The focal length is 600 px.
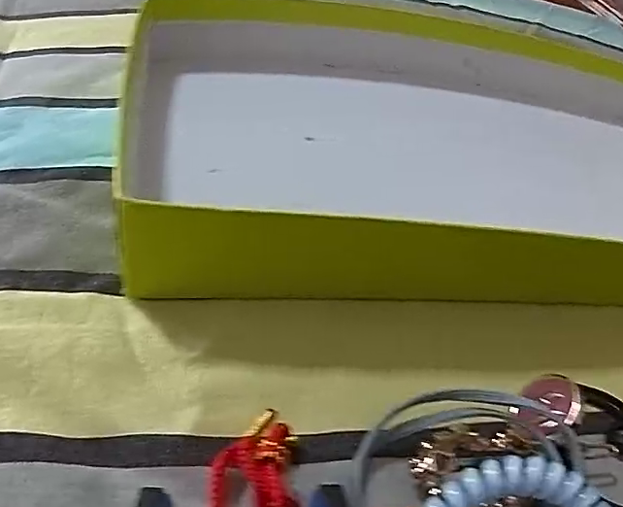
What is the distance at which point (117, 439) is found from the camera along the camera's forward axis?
0.129 metres

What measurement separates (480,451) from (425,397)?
0.068 ft

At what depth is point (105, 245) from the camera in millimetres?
171

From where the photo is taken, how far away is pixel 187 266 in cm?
15.3

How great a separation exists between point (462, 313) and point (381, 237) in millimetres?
44

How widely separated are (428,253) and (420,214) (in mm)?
48

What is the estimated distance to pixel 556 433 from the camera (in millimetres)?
138

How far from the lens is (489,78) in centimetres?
29.3

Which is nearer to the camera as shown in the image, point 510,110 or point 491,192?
point 491,192

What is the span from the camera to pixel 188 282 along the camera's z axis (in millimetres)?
157

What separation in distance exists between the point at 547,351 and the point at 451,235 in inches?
2.12

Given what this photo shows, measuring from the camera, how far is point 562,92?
0.302 m

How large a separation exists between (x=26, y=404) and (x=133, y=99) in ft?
0.386

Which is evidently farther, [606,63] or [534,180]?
[606,63]

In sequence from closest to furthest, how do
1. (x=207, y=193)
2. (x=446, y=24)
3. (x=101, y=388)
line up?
(x=101, y=388) → (x=207, y=193) → (x=446, y=24)

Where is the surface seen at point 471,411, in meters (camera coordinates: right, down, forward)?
(0.043, 0.041, 0.152)

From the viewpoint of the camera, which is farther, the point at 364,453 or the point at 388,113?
the point at 388,113

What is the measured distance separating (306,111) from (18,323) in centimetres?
14.5

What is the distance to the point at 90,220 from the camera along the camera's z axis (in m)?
0.177

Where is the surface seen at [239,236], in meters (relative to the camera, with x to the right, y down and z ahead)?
(-0.018, -0.004, 0.147)

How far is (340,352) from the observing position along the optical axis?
0.525 ft

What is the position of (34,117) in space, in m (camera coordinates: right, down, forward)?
(-0.107, -0.057, 0.214)

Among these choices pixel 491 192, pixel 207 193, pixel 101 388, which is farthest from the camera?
pixel 491 192
